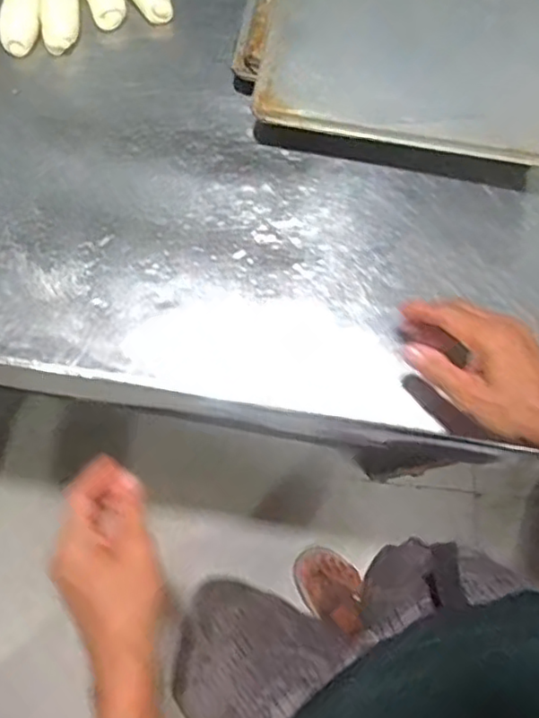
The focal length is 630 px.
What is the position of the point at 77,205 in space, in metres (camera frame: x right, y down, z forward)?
(-0.186, -0.148, 0.592)

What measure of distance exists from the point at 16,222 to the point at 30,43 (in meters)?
0.19

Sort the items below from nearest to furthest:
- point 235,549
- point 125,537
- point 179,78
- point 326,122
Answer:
point 125,537 → point 326,122 → point 179,78 → point 235,549

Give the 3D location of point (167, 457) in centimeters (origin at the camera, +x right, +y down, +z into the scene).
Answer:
(-19.9, 18.6, 125.0)

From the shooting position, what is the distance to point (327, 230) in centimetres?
59.3

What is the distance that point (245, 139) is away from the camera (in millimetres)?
613

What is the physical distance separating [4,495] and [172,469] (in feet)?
1.11

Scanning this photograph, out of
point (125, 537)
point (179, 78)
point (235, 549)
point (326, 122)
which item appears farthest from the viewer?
point (235, 549)

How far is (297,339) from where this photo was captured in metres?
0.59

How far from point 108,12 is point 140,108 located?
10.9 centimetres

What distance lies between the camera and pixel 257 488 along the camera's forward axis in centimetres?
128.1

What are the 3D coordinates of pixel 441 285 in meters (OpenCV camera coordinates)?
(0.159, -0.069, 0.589)

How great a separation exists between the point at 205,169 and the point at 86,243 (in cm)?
13.7

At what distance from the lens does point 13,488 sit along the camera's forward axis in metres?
1.27

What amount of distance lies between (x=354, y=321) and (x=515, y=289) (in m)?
0.15

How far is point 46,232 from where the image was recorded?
0.58 meters

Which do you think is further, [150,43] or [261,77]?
[150,43]

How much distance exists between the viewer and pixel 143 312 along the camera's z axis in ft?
1.88

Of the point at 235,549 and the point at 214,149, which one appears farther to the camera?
the point at 235,549

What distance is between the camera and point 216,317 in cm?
58.3

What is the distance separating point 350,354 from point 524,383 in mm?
161

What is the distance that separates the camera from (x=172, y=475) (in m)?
1.25

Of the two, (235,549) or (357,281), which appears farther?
(235,549)
